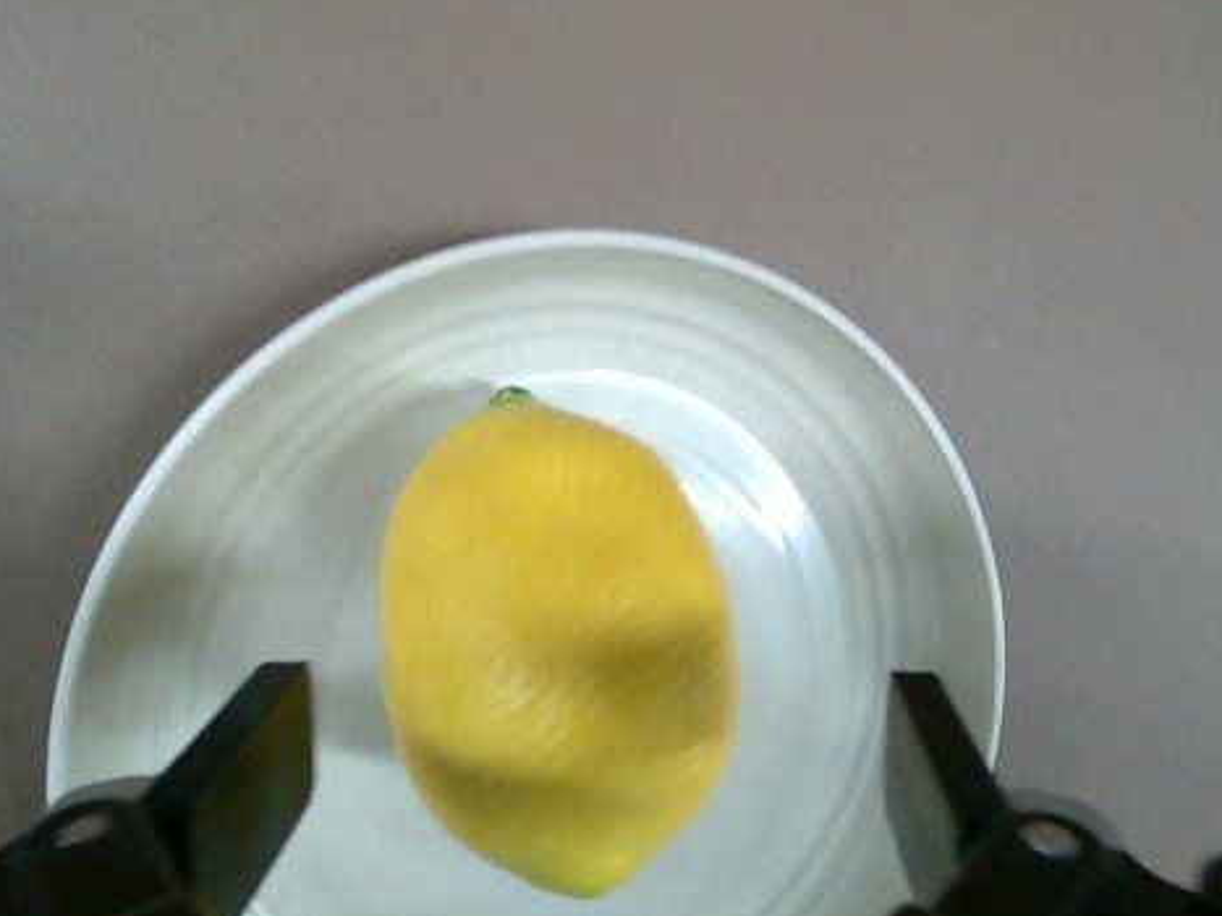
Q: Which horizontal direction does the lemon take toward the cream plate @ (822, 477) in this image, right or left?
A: Right
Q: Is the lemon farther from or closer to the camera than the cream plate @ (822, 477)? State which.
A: Closer
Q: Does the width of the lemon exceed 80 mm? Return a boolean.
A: False
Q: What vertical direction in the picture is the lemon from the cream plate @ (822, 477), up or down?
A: Down
